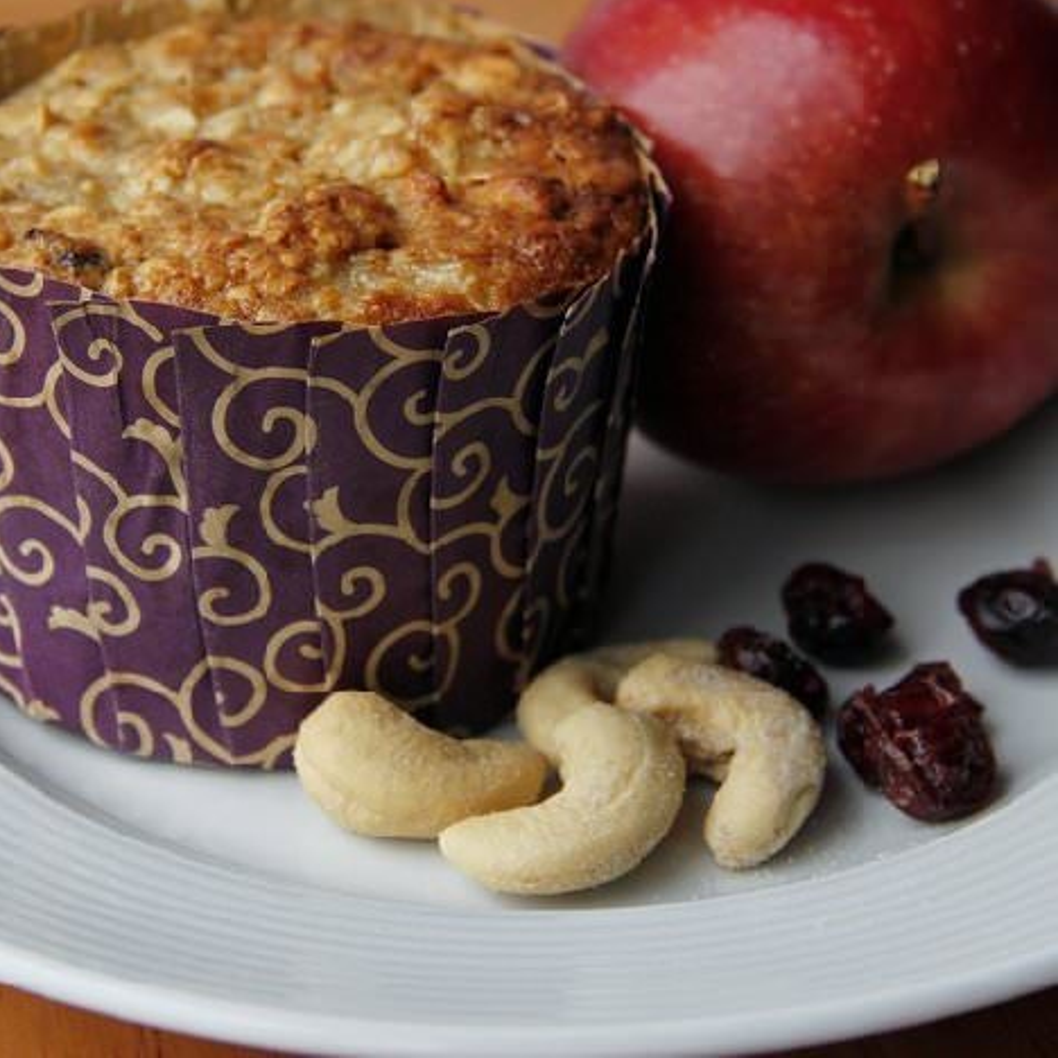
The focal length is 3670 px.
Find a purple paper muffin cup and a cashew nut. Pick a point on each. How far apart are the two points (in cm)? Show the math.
Purple paper muffin cup: pixel (247, 462), depth ~ 32.2 cm
Cashew nut: pixel (405, 769), depth ~ 32.4 cm
Difference across the image ~ 3.0 cm
Depth difference = 32.4 - 32.2 = 0.2 cm
Distance = sqrt(difference across the image**2 + depth difference**2) = sqrt(3.0**2 + 0.2**2) = 3.0 cm
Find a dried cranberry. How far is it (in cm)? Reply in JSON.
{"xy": [921, 744], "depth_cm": 33.2}
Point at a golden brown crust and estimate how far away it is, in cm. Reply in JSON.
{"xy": [295, 170], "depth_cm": 34.1}
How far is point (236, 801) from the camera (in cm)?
33.8
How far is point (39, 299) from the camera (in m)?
0.317
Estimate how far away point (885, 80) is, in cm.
35.9
